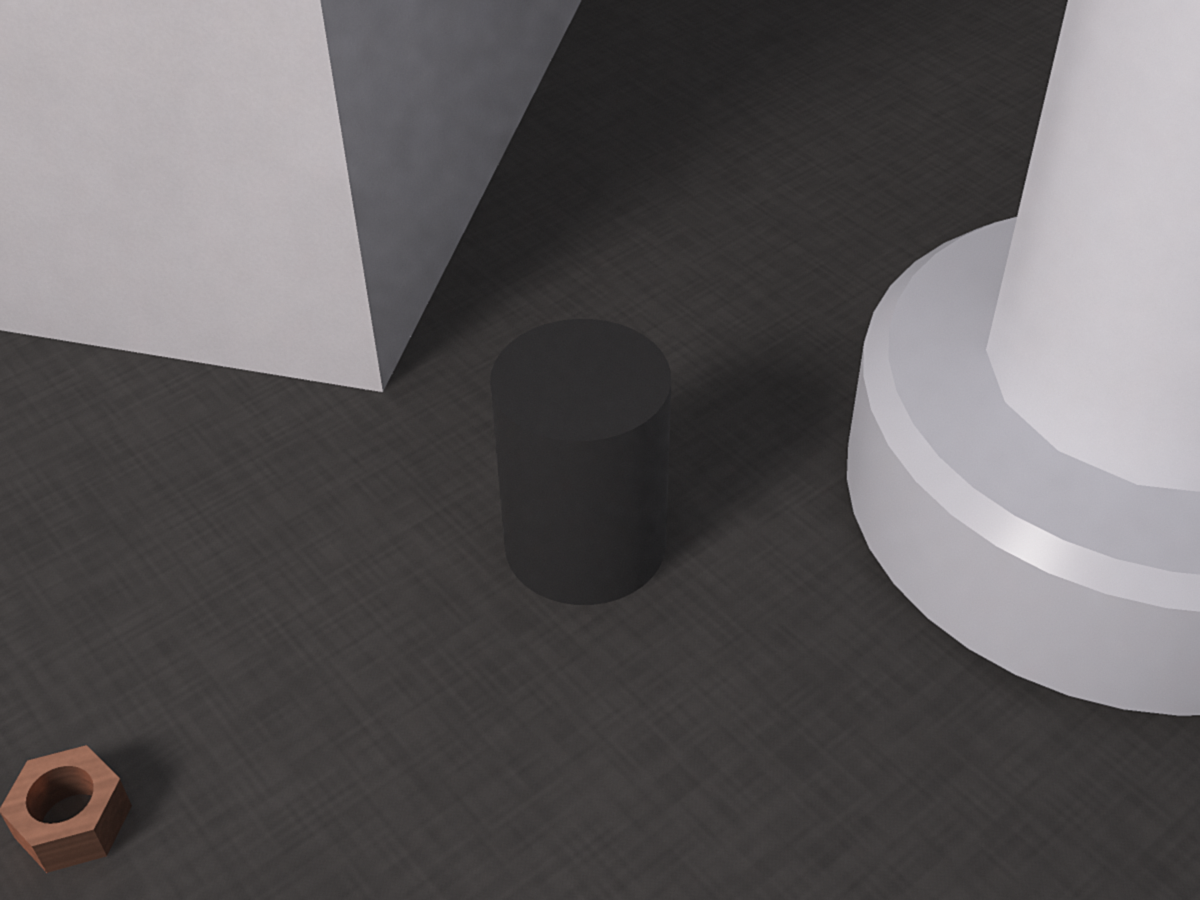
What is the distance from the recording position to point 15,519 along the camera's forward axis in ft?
0.93

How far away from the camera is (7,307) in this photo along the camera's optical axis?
1.040 feet

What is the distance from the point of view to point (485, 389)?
0.31m

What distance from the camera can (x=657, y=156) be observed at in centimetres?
36.7

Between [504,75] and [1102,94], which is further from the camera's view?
[504,75]

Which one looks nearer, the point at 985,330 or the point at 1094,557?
the point at 1094,557

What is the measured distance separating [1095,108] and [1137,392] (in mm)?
46

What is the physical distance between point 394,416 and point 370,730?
0.08 meters

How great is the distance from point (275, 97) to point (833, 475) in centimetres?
12.7

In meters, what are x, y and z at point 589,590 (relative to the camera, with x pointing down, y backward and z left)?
(0.025, -0.263, 0.002)

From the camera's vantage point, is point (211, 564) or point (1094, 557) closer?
point (1094, 557)

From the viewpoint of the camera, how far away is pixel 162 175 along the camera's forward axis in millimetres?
279

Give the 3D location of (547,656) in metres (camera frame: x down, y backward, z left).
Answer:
(0.037, -0.258, 0.009)

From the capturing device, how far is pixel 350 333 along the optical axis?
0.30m

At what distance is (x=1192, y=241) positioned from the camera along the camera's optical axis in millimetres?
206

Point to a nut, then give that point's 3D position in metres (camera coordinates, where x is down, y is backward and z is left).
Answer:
[56, 786], at (0.054, -0.236, 0.088)

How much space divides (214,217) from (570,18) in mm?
166

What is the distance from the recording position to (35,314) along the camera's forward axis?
0.32 metres
